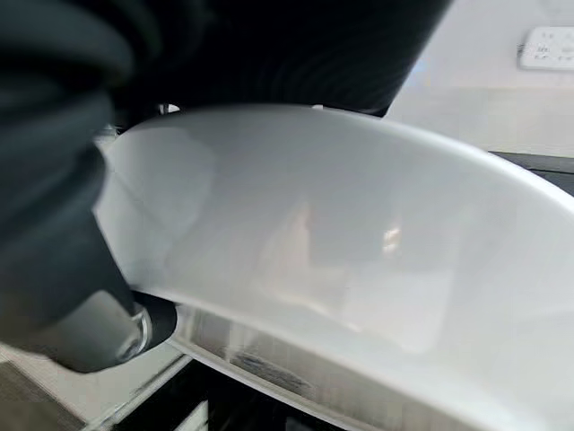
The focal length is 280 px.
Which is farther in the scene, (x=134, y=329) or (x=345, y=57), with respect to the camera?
(x=134, y=329)

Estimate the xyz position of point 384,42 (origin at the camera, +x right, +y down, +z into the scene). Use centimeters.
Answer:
(1.5, -2.6, 4.0)

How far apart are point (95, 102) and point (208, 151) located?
0.03m

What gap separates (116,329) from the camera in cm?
8.7

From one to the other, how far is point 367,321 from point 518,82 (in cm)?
74.6

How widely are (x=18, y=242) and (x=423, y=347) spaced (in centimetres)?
10.4

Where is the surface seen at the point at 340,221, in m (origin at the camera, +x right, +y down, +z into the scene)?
(0.019, -0.002, 0.082)

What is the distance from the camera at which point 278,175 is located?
83 mm

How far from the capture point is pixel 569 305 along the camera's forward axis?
7.0cm

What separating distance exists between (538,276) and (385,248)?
4.0cm

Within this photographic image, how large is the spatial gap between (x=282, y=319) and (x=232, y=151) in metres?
0.05

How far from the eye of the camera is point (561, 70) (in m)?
0.53

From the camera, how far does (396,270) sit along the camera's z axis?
0.262 feet

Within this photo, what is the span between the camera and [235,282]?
0.290 ft

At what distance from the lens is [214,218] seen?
8.9 cm

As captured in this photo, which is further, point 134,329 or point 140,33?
point 134,329

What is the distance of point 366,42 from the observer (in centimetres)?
4.5

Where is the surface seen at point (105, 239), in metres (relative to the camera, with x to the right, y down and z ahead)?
(-0.048, 0.003, 0.081)

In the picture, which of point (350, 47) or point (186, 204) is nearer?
point (350, 47)

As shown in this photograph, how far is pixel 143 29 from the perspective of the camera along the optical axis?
6.1cm
